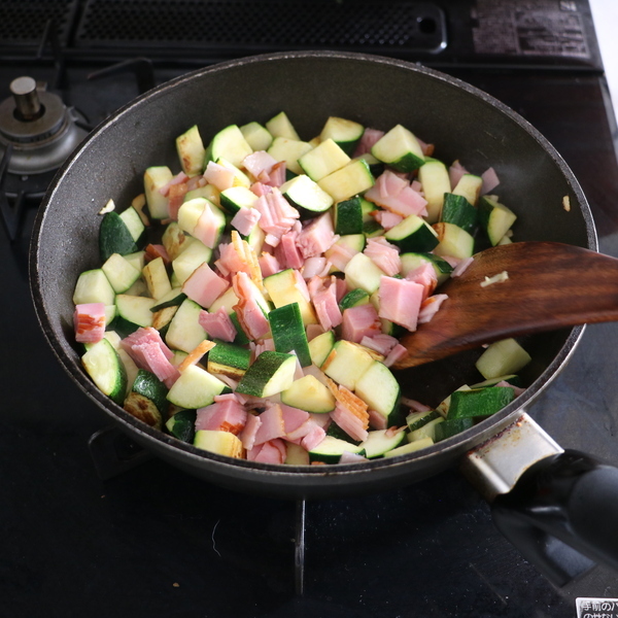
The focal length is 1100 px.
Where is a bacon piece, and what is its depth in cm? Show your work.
Position in the image: (249, 307)
Opposite edges: (239, 272), (259, 338)
Size in pixels = √((259 - 239)² + (338 - 272)²) = 69 px
Real size ≈ 3.2 cm
Depth = focal length · real size / size in pixels = 1100 · 3.2 / 69 = 51.0 cm
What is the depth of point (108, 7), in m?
0.68
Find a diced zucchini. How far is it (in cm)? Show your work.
Position in the image: (106, 370)
Opposite edges: (94, 344), (122, 404)
Size in pixels = √((122 - 94)² + (404 - 344)²) = 66 px
Real size ≈ 2.9 cm
Depth = focal length · real size / size in pixels = 1100 · 2.9 / 66 = 48.3 cm
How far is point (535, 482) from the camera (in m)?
0.43
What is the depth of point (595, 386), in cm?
54.9
